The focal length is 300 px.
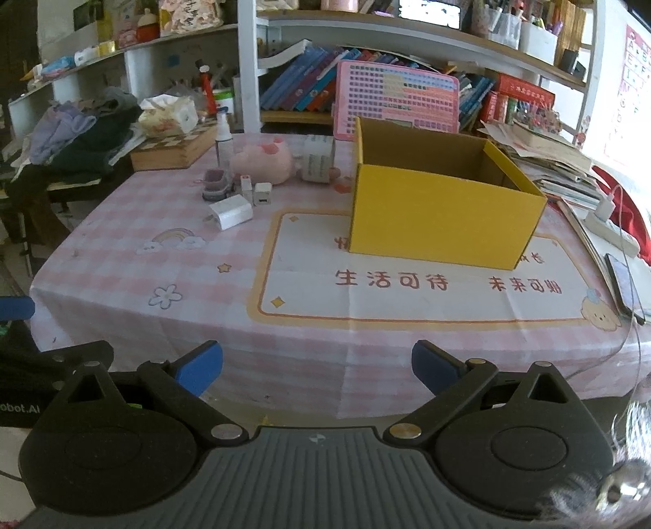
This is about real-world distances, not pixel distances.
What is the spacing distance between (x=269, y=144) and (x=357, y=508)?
0.480 metres

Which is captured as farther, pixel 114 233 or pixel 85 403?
pixel 114 233

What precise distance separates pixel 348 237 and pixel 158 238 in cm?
26.4

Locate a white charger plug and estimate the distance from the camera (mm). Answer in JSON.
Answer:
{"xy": [230, 212], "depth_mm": 394}

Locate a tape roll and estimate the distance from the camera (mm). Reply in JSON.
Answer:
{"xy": [320, 159], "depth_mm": 455}

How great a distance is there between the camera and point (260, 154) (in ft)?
1.478

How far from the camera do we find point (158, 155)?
0.544 m

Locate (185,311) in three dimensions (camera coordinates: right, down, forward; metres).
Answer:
(-0.135, 0.042, 0.298)

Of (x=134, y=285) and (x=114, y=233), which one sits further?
(x=114, y=233)

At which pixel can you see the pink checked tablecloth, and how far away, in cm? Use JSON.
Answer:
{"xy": [134, 277], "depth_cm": 33.1}

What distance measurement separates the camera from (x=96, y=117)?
55.8 centimetres

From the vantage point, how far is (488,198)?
29.6 cm

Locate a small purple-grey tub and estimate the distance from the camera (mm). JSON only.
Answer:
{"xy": [216, 185], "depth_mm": 440}

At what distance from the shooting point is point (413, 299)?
1.050 feet

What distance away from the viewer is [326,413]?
0.372 meters

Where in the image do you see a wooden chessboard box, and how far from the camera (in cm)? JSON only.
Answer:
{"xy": [175, 151], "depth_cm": 53.7}

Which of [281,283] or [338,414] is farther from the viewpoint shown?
[338,414]

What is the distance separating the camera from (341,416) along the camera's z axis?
14.70 inches

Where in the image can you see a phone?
(625,285)

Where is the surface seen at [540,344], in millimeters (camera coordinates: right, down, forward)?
(259, 84, 271)

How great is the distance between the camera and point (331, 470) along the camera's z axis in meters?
0.044

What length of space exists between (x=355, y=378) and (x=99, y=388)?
10.89 inches

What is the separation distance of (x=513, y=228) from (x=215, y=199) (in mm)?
428
